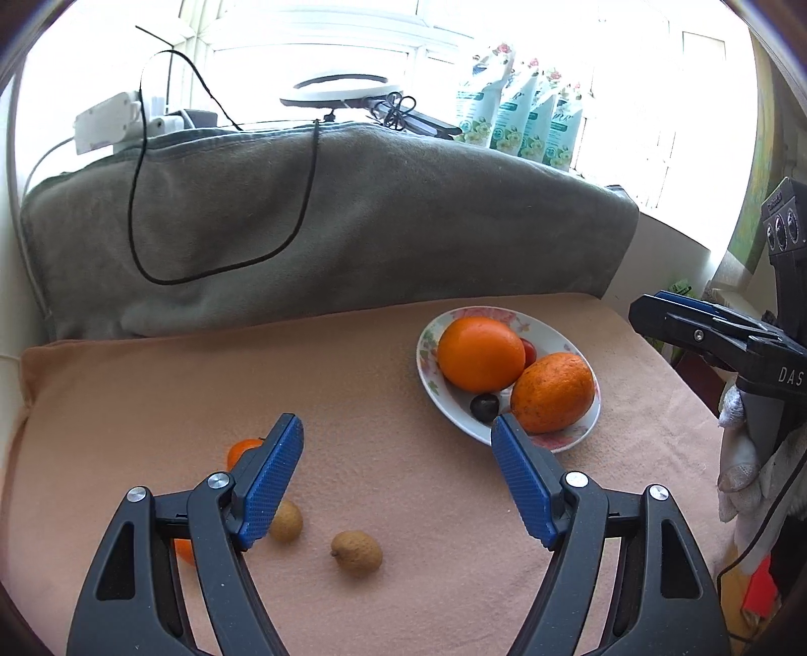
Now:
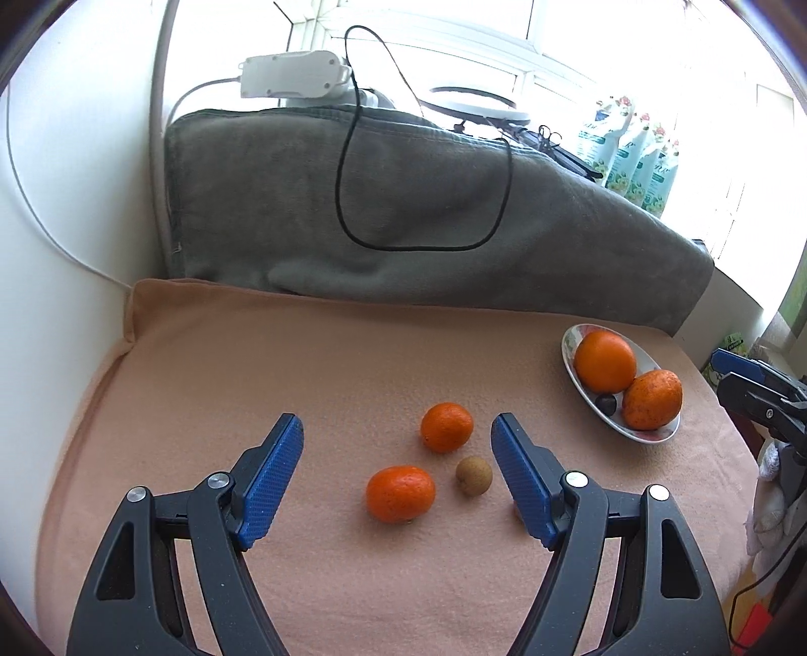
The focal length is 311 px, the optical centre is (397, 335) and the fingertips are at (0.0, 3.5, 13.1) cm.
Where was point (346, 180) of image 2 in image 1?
[146, 218]
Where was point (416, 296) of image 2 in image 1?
[243, 318]
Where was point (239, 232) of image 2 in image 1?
[89, 288]
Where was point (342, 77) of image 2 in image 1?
[134, 114]
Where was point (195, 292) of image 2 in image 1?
[67, 352]
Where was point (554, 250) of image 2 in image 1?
[393, 231]
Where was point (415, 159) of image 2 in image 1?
[196, 176]
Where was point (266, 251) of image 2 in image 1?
[113, 300]
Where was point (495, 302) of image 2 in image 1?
[338, 305]
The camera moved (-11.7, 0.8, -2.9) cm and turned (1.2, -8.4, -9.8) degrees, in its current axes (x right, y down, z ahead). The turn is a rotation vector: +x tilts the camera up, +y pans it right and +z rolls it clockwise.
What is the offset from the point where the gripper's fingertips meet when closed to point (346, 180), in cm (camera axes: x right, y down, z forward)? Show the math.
Same point in image 1: (146, 218)
Lens distortion: too large to triangulate
Depth by eye ≈ 23.6 cm
Right of the camera ≈ -4.3 cm
Down from the camera ≈ -13.0 cm
From the fingertips = (right, down, depth) - fingertips = (-4.3, -13.0, 23.6) - (0.0, 3.5, 13.1) = (-4.3, -16.5, 10.5) cm
Is that point where the fingertips would close? no
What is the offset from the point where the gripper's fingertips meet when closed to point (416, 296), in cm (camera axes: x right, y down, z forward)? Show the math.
Same point in image 1: (243, 318)
Lens distortion: too large to triangulate
Depth by eye ≈ 31.2 cm
Right of the camera = (x - centre x) × depth / focal length = (416 - 397) × 31.2 / 311 = 1.9 cm
Down from the camera = (y - centre y) × depth / focal length = (296 - 335) × 31.2 / 311 = -3.9 cm
From the fingertips = (right, down, depth) - fingertips = (1.9, -3.9, 31.2) - (0.0, 3.5, 13.1) = (1.9, -7.4, 18.1) cm
Is that point where the fingertips would close? no
